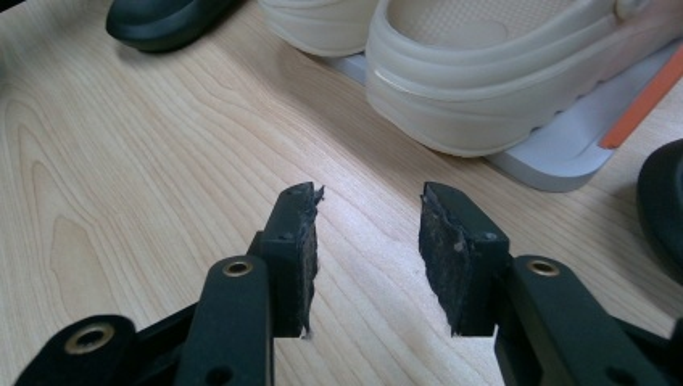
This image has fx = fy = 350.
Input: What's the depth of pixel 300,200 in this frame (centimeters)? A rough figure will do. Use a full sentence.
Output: Looking through the camera, pixel 300,200 is about 9 centimeters away.
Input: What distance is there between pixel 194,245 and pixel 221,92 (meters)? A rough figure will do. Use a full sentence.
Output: The estimated distance from pixel 221,92 to pixel 194,245 is 0.11 meters.
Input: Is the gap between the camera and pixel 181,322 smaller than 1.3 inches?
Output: no
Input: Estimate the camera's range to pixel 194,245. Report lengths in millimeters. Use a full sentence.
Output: Pixel 194,245 is at a depth of 178 millimeters.
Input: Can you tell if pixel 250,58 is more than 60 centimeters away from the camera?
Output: no
